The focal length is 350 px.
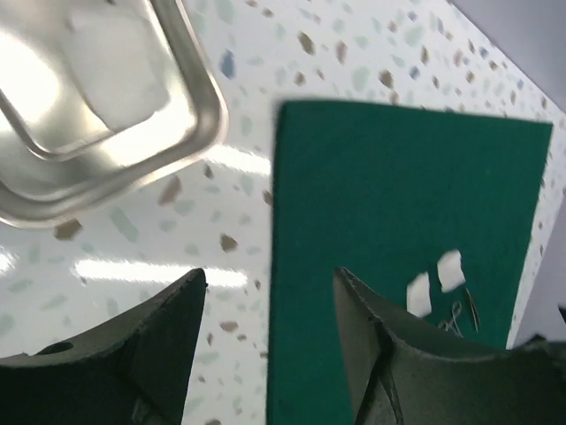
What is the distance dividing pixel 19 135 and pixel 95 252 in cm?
9.6

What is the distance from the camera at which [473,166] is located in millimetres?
514

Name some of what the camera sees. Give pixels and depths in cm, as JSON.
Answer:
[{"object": "steel tray", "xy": [208, 124], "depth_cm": 26.9}]

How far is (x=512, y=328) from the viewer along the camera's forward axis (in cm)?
74.7

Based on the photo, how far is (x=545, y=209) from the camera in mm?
697

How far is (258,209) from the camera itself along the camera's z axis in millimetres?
337

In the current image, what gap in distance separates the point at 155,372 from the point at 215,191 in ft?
0.758

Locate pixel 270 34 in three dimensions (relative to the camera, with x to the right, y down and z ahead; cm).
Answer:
(-1.7, -16.0, 30.5)

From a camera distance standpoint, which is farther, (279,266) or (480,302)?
(480,302)

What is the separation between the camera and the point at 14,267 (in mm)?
241

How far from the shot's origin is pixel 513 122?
55.2 centimetres

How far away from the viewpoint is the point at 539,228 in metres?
0.701

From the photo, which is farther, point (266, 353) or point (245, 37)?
point (266, 353)

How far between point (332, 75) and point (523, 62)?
14.83 inches

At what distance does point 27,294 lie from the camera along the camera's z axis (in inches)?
9.78

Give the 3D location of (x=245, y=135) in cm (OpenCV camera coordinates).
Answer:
(-3.9, -7.2, 31.2)

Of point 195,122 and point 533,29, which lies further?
point 533,29

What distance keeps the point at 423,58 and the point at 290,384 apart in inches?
16.63
